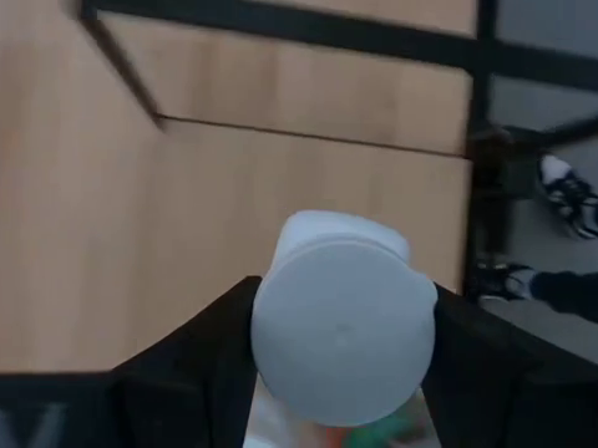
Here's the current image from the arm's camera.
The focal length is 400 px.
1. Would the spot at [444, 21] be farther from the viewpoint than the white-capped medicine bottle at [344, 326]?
Yes
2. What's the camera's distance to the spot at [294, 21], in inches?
4.5 in
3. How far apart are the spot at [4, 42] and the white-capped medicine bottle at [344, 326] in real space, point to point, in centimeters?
30.9 cm
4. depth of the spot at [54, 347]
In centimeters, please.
27.1 cm
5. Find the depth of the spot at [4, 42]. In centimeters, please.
26.7 cm
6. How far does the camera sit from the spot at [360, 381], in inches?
3.4 in
